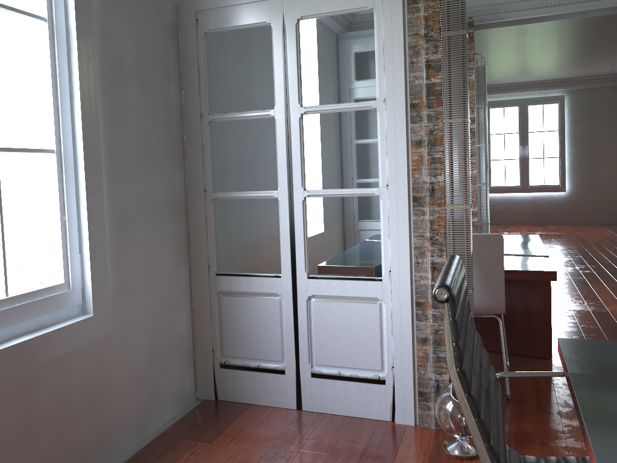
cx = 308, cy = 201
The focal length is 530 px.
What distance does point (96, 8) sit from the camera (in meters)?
2.39

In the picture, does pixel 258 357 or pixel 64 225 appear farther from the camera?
pixel 258 357

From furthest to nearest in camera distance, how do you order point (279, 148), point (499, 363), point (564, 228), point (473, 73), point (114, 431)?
point (564, 228) → point (473, 73) → point (499, 363) → point (279, 148) → point (114, 431)

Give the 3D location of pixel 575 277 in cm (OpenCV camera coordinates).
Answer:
(297, 84, 594)

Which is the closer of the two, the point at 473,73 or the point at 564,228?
the point at 473,73

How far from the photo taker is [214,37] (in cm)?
292

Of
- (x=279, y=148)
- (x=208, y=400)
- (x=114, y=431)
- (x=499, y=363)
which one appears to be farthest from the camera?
(x=499, y=363)

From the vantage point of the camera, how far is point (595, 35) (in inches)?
286

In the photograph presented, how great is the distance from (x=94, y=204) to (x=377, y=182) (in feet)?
4.35

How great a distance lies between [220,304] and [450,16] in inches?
75.6

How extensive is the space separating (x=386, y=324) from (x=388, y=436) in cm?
52

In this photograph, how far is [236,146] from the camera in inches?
115

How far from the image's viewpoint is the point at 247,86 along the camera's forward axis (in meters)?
2.87

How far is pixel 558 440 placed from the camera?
245 cm

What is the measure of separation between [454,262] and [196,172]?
191cm

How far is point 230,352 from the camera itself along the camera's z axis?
3.01 meters

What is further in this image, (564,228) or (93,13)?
(564,228)

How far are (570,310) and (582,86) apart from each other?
7.76m

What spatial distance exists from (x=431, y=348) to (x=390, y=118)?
3.72ft

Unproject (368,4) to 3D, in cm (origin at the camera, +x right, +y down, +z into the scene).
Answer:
(29, -96, 261)

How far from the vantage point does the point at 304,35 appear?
274 cm

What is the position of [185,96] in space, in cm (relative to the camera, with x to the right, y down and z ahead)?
(-69, -59, 298)

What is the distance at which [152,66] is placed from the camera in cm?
277
